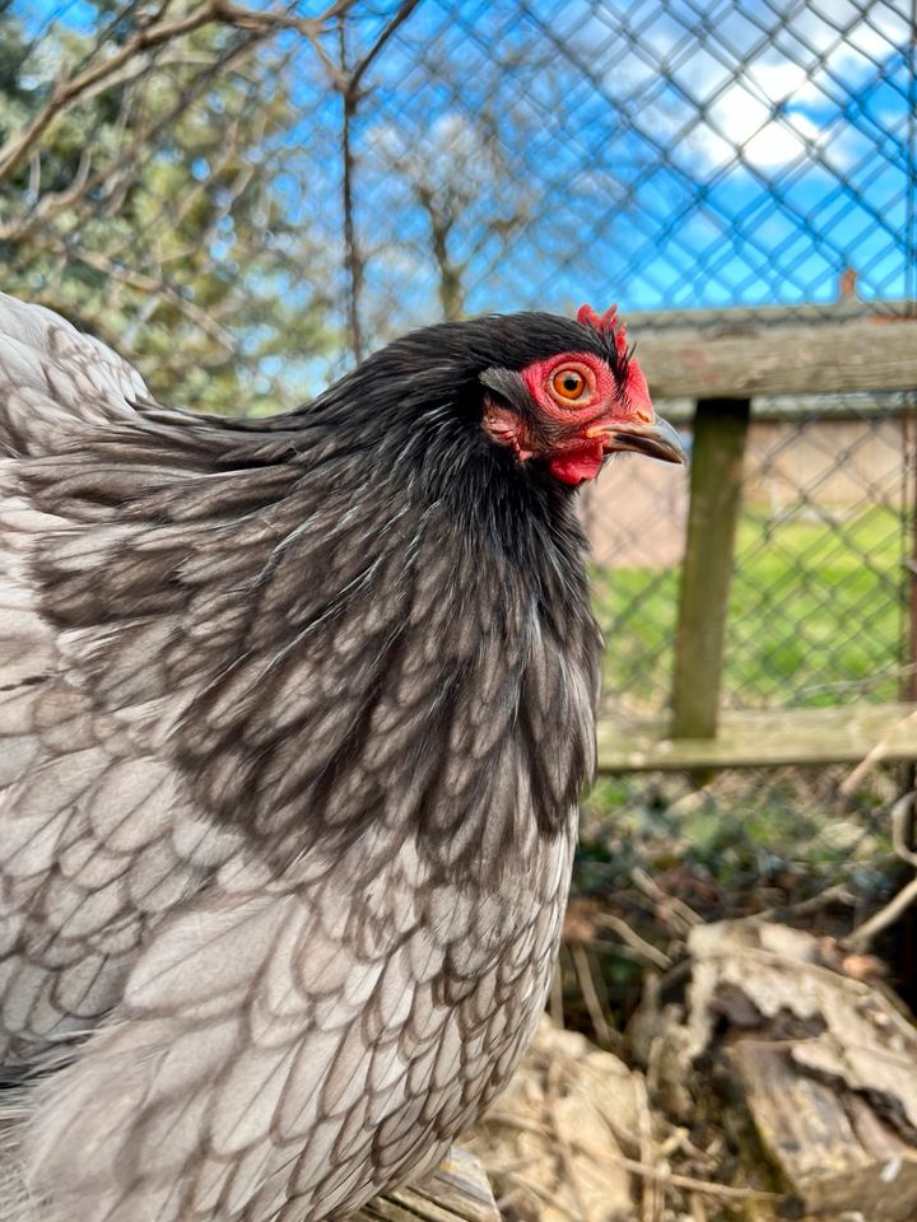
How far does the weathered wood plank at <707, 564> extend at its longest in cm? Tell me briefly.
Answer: The estimated length of the weathered wood plank at <707, 564> is 42 cm.
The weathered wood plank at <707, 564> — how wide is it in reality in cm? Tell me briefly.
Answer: The real width of the weathered wood plank at <707, 564> is roughly 6 cm.
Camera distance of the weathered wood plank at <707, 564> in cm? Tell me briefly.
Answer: Along the camera's viewing axis, the weathered wood plank at <707, 564> is 180 cm out.
